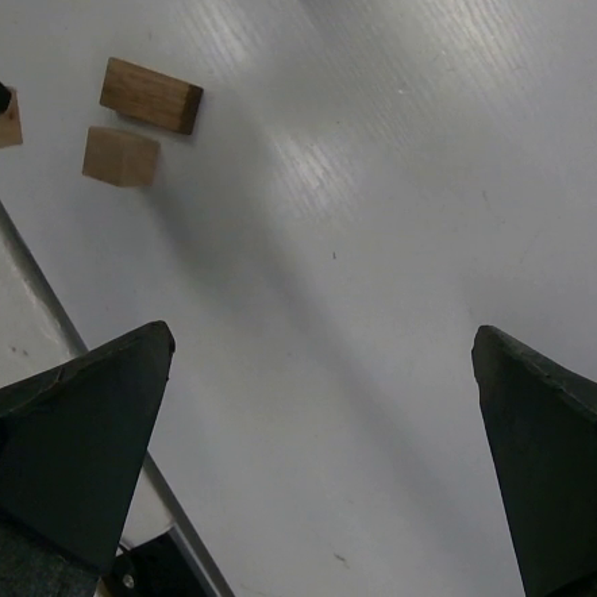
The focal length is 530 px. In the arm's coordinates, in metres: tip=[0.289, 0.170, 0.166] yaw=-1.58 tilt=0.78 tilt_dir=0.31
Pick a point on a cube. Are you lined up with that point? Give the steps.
Cube: pixel (120, 157)
Where the gripper would land, going straight down: (415, 264)
Gap right in the picture ≈ -0.167 m
Gap up in the picture ≈ 0.060 m
Picture right, in the arm's axes = (cos(yaw), sin(yaw)) = (cos(-1.58), sin(-1.58)) = (-0.009, -1.000)
Picture up, in the arm's axes = (-sin(yaw), cos(yaw)) = (1.000, -0.009)
Move = gap right × picture right + gap up × picture up = -0.167 × (-0.009, -1.000) + 0.060 × (1.000, -0.009) = (0.062, 0.166) m
Target = tip + move = (0.289, 0.170) + (0.062, 0.166) = (0.351, 0.336) m
Distance to move = √(0.062² + 0.166²) = 0.177 m
Lined up (within 0.02 m)? 0.177 ≥ 0.02, so no
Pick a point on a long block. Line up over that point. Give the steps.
Long block: pixel (150, 95)
Where the gripper would land, going straight down: (415, 264)
Gap right in the picture ≈ -0.156 m
Gap up in the picture ≈ 0.098 m
Picture right, in the arm's axes = (cos(yaw), sin(yaw)) = (cos(-1.58), sin(-1.58)) = (-0.009, -1.000)
Picture up, in the arm's axes = (-sin(yaw), cos(yaw)) = (1.000, -0.009)
Move = gap right × picture right + gap up × picture up = -0.156 × (-0.009, -1.000) + 0.098 × (1.000, -0.009) = (0.099, 0.155) m
Target = tip + move = (0.289, 0.170) + (0.099, 0.155) = (0.388, 0.325) m
Distance to move = √(0.099² + 0.155²) = 0.184 m
Already lined up (within 0.02 m)? 0.184 ≥ 0.02, so no
